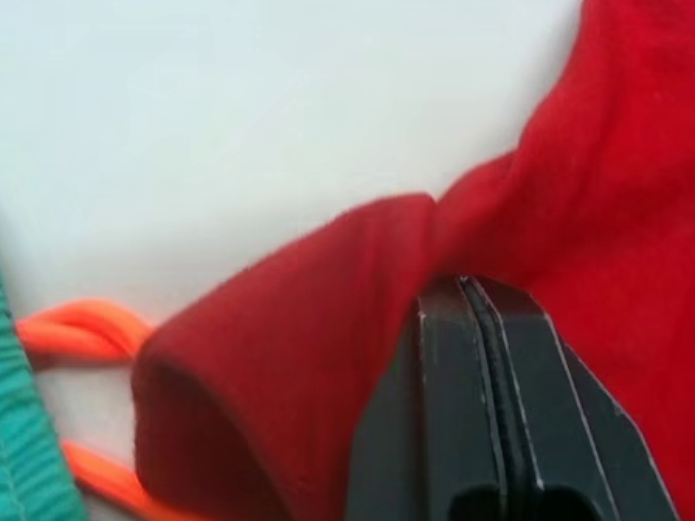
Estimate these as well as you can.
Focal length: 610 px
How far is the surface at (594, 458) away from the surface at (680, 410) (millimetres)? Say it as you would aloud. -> forty-one millimetres
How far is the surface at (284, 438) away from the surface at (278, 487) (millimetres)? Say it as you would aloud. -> six millimetres
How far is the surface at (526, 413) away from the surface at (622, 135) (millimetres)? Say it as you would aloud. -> seventy-one millimetres
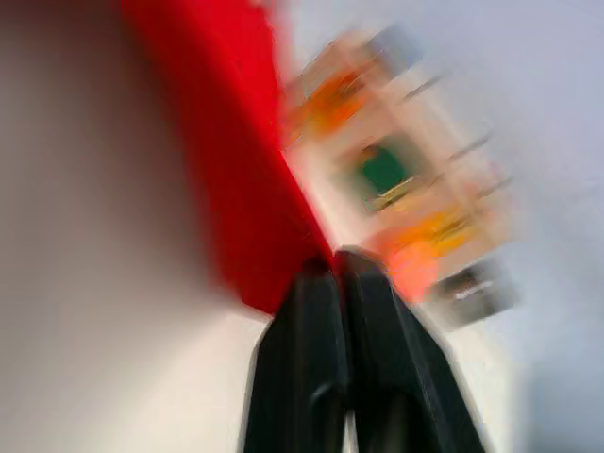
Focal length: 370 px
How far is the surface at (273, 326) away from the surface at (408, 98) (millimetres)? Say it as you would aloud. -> three hundred ninety-six millimetres
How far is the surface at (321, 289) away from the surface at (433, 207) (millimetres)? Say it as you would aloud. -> four hundred fourteen millimetres
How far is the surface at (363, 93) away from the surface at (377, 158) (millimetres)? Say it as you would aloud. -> seventy-seven millimetres
